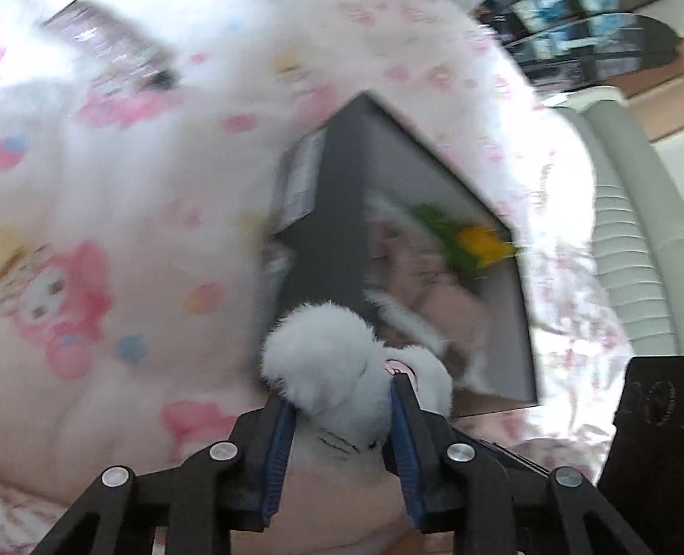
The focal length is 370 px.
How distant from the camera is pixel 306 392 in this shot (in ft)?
0.324

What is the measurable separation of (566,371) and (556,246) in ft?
1.087

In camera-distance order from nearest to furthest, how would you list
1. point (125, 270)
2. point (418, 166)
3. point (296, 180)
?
1. point (125, 270)
2. point (296, 180)
3. point (418, 166)

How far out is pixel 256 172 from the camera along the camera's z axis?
29.7cm

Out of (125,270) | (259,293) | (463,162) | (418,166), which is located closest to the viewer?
(125,270)

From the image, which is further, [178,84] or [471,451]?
[178,84]

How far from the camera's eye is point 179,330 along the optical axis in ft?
0.699

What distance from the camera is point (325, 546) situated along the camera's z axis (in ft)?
0.762

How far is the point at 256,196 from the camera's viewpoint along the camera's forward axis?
0.291m

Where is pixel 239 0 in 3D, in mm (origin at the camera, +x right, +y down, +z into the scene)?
(-117, -325, 321)

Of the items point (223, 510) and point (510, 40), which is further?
point (510, 40)

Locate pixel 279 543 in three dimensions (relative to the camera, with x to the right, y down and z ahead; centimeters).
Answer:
(-4.4, 18.7, 20.4)

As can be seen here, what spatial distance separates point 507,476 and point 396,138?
1.055 feet

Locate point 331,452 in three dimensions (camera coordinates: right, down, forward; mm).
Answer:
(-3, 55, 105)

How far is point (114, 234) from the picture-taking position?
0.198m

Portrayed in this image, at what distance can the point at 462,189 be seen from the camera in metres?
0.394

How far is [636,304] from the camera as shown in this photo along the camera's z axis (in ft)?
2.531

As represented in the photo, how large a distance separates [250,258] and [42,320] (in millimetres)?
156

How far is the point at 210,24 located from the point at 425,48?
21.92 inches

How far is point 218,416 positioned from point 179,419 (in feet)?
0.088

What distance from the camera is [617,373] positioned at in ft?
1.890
